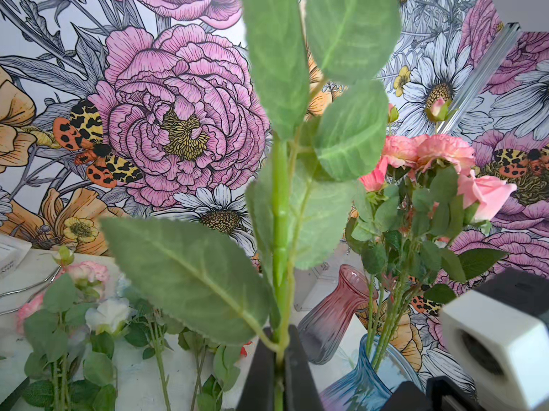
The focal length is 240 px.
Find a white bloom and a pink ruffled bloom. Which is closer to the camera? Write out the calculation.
White bloom: at (107, 317), depth ≈ 37.6 cm
Pink ruffled bloom: at (176, 101), depth ≈ 45.5 cm
Comparison: 37.6 < 45.5
Closer: white bloom
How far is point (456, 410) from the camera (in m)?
0.15
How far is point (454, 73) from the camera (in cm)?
71.8
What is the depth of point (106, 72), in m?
0.39
